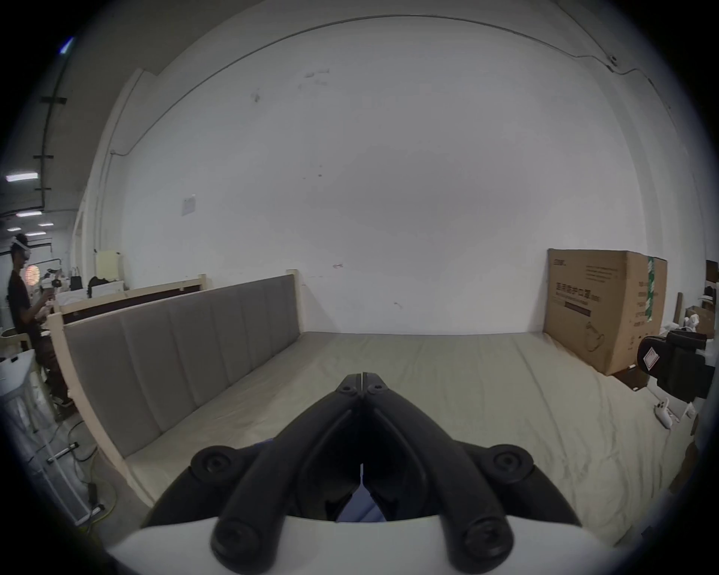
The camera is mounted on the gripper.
What is the depth value of pixel 304,355 in centimetres? Tell me briefly.
Answer: The depth is 92.4 cm.
Is pixel 469,411 more in the foreground than pixel 289,242?
Answer: yep
Is the separation between pixel 290,175 and the camera under 200 cm?
Answer: yep
Can you tell how far pixel 348,108 is from the camera in centimetres? Tell me briefly.
Answer: Estimated at 101.6 cm.
Could you tell me how far apart pixel 421,334 and pixel 289,242 really are in centimetres? Tell me briefly.
Answer: Somewhere around 93.5 cm.
Compute the depth of pixel 421,334 in camera coordinates. (in centimetres) Tell me briefly.
Answer: It's 114.5 cm away.
What's the camera's distance to pixel 513,169 in centimetres? Tell me briefly.
Answer: Its depth is about 89.0 cm.
Find the distance between pixel 290,175 and pixel 348,108. (in centimetres) Tell me briefly.
Answer: About 57.1 cm, straight-line.
